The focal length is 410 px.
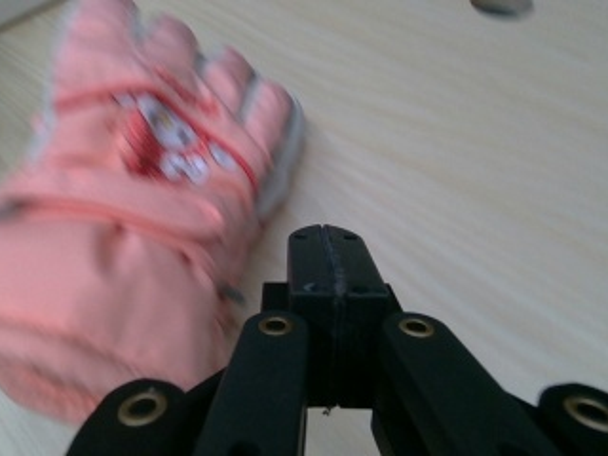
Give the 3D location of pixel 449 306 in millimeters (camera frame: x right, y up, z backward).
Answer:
(70, -38, -204)

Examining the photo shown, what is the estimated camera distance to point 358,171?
9.83 inches

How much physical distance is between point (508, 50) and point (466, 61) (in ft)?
0.109

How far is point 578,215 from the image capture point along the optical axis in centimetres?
22.9

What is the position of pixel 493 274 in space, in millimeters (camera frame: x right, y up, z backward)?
(95, -23, -213)

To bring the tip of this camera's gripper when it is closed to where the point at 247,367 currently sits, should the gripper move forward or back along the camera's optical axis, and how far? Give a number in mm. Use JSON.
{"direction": "back", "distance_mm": 52}

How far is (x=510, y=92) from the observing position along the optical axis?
28.0 centimetres

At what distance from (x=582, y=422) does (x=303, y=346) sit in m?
0.038

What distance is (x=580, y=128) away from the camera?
0.261 metres

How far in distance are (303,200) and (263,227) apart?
1.13 inches

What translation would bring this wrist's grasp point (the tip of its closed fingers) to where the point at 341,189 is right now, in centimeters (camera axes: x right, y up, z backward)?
(1.9, 2.9, -13.0)

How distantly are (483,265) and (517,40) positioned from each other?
192 mm

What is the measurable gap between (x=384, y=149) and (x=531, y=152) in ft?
0.281

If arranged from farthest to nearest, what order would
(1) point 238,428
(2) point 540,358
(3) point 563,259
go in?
1. (3) point 563,259
2. (2) point 540,358
3. (1) point 238,428

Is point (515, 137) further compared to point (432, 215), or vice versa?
point (515, 137)

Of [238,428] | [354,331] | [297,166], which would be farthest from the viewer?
[297,166]

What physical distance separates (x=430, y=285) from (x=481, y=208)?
2.30 inches

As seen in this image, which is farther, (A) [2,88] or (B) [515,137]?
(A) [2,88]

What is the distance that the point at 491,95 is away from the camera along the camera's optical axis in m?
0.279

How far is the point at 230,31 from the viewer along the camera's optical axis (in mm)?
325

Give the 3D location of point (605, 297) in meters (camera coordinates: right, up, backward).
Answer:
(0.143, -0.033, -0.204)

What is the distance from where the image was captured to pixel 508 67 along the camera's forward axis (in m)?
0.293

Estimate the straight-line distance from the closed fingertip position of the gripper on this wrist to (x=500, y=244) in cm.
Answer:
14.8

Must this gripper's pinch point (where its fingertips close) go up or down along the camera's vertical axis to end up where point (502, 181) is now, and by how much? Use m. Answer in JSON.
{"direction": "up", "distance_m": 0.033}

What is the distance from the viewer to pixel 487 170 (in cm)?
24.7

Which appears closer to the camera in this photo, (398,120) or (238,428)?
(238,428)

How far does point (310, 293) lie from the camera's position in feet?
0.251
